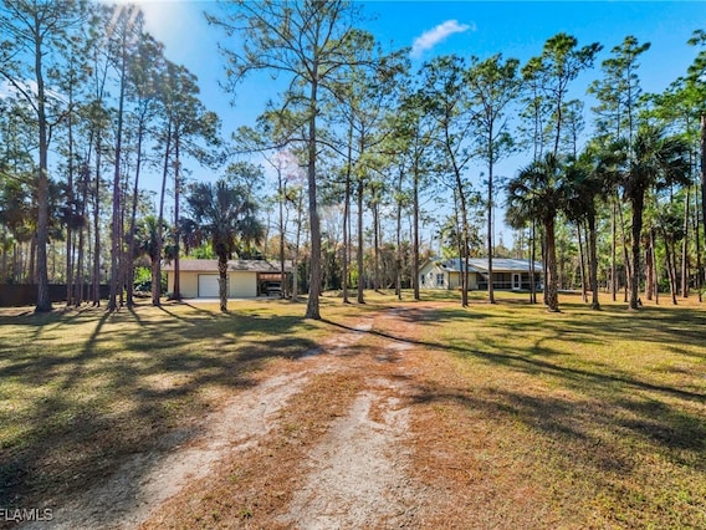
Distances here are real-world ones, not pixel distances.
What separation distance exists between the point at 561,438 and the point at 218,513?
3168 mm

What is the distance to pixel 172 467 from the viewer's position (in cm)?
302

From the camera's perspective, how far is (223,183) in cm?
1817

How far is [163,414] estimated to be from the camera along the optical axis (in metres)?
4.14

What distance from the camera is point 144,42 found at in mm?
16693

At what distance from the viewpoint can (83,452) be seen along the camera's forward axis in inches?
129

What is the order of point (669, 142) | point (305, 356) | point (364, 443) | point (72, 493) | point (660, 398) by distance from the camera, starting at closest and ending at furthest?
point (72, 493) → point (364, 443) → point (660, 398) → point (305, 356) → point (669, 142)

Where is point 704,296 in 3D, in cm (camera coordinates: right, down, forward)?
(1976, 178, 1844)

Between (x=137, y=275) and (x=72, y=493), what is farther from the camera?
(x=137, y=275)

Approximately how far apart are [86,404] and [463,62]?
19.5 m

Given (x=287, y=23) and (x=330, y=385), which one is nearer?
(x=330, y=385)

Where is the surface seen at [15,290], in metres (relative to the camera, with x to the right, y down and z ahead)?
(-23.15, 1.76, 24.41)

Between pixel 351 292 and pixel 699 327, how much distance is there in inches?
1067

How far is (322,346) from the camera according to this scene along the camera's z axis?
8213 mm

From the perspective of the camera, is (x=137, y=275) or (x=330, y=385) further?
(x=137, y=275)

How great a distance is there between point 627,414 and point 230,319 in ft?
42.8

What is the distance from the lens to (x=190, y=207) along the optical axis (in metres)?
18.0

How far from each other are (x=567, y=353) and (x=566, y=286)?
50.0m

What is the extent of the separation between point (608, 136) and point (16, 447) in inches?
982

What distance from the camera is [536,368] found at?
591 centimetres

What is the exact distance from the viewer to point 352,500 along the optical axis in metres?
2.49

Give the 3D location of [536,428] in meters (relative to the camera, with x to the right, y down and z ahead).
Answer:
(1.97, 1.75, 3.59)

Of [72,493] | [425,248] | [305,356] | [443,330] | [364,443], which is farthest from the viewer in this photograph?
[425,248]
